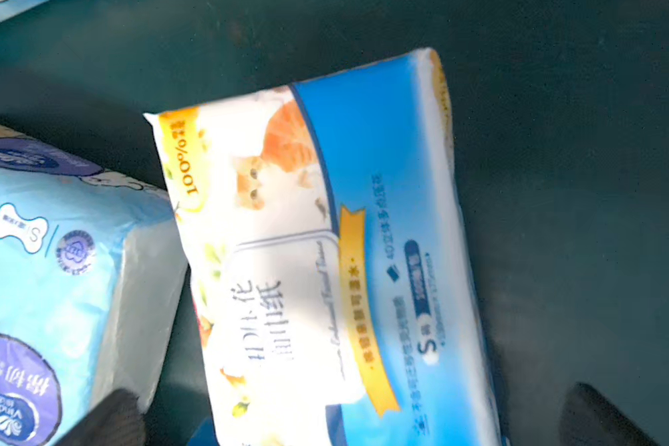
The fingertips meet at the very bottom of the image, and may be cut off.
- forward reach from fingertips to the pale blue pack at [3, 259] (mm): 70
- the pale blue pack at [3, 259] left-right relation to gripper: left
